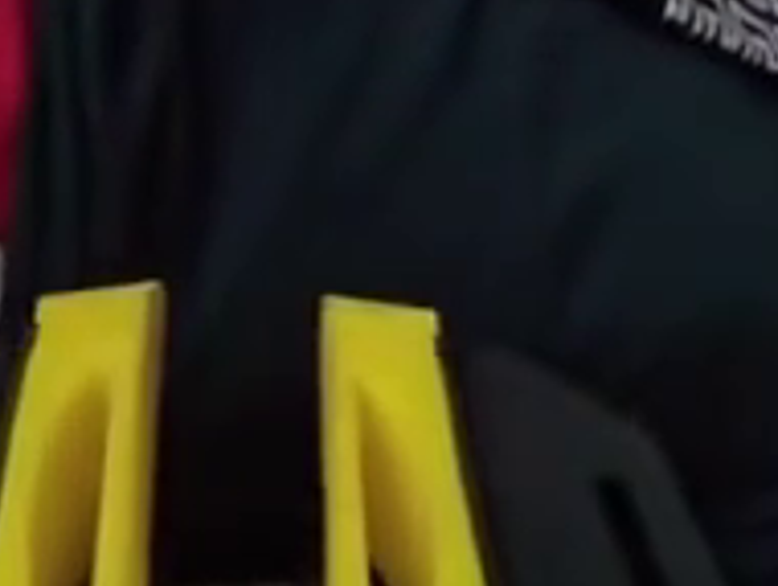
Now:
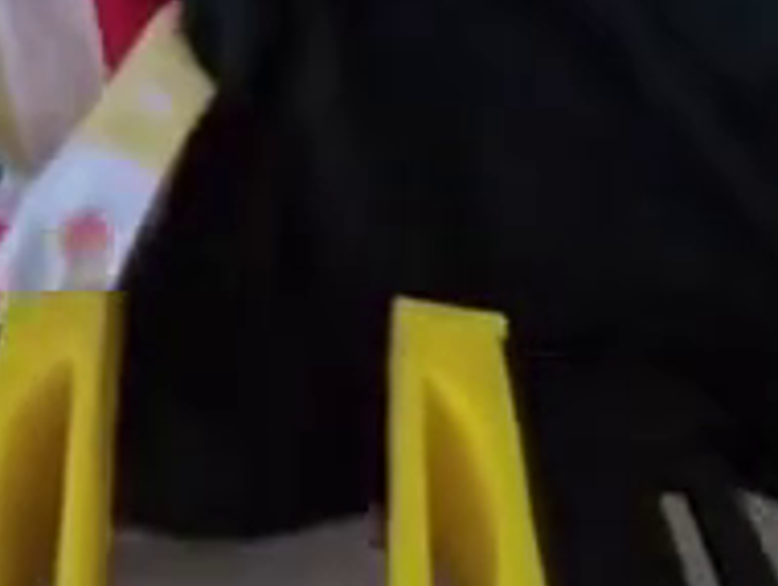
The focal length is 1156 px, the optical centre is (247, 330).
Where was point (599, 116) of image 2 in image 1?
[373, 184]
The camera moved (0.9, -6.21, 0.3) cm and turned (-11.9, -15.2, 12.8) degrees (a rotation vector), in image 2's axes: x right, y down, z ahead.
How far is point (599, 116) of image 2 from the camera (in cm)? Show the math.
Same point in image 1: (373, 184)
Lens distortion: too large to triangulate
Depth ≈ 26.8 cm
